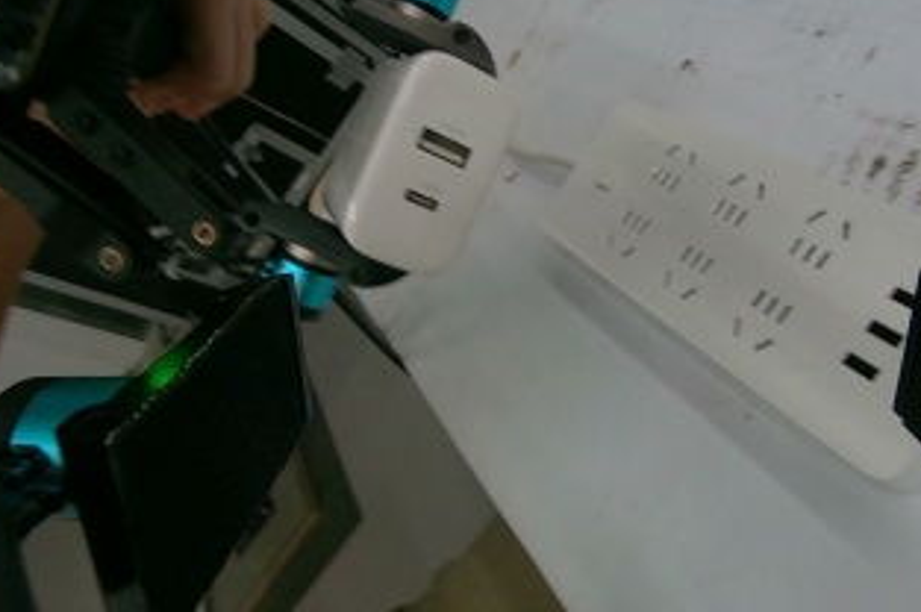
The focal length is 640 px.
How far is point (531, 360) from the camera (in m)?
0.36
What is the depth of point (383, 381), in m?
1.44
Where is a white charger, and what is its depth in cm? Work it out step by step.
Position in the image: (422, 136)
Opposite edges: (371, 254), (456, 60)
Size in the image = sqrt((456 - 371)**2 + (254 - 60)**2) = 212 px
True size ~ 4.6 cm
Depth = focal length * true size / size in the image = 640 * 4.6 / 212 = 13.9 cm
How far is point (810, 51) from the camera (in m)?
0.32
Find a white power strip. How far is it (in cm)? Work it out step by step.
Position in the image: (769, 260)
Opposite edges: (722, 367), (834, 184)
Size in the image = sqrt((834 - 722)**2 + (367 - 184)**2) = 215 px
True size ~ 8.5 cm
Depth = focal length * true size / size in the image = 640 * 8.5 / 215 = 25.3 cm
